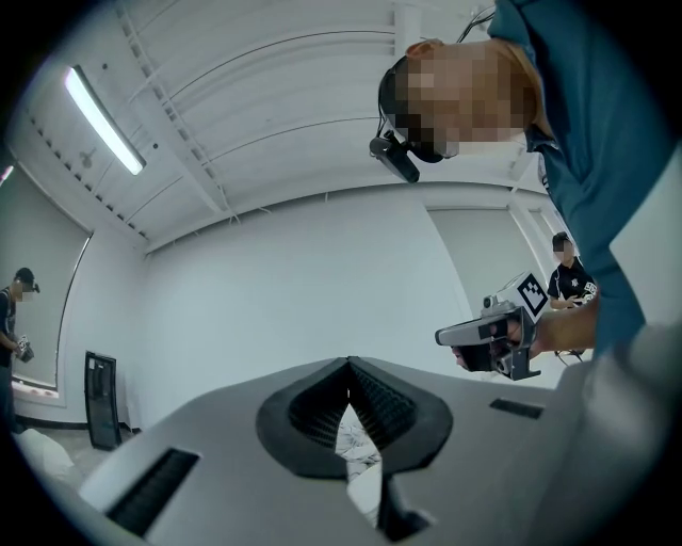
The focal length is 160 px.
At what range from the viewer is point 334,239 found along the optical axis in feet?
4.533

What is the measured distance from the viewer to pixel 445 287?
1.098 meters

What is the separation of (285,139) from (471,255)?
82.82 inches

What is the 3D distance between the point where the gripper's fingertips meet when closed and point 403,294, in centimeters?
109.8

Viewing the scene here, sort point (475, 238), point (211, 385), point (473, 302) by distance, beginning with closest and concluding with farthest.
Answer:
point (211, 385)
point (473, 302)
point (475, 238)

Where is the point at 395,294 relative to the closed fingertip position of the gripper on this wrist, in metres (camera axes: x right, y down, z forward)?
(0.379, 0.097, 1.010)

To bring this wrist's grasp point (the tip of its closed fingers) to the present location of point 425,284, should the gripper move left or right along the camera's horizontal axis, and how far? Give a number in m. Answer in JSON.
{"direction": "right", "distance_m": 0.619}

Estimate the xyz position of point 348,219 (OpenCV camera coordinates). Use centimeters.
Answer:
(6.5, -51.6, 146.3)

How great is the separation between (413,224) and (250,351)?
1.732 metres

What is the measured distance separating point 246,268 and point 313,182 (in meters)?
1.052

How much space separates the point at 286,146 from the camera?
1189 millimetres

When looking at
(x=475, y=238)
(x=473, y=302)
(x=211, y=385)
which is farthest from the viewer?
(x=475, y=238)

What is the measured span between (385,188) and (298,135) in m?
1.016

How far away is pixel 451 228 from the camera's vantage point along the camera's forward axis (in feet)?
5.051

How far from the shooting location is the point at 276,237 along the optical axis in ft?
4.830

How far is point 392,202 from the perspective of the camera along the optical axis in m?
1.511

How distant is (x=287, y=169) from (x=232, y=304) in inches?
54.58

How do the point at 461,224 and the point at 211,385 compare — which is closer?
the point at 211,385

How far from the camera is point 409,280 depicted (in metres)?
1.152

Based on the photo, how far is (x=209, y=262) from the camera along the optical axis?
1.462 meters

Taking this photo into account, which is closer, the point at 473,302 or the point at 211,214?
the point at 473,302

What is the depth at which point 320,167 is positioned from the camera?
144.3cm

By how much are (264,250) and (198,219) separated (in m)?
1.125

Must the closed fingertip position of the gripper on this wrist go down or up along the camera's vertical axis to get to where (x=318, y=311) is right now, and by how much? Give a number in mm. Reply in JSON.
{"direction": "down", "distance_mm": 220}

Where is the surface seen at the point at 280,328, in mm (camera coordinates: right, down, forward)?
(-449, 404, 1102)

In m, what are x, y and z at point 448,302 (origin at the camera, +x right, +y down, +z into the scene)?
(0.779, 0.209, 1.049)
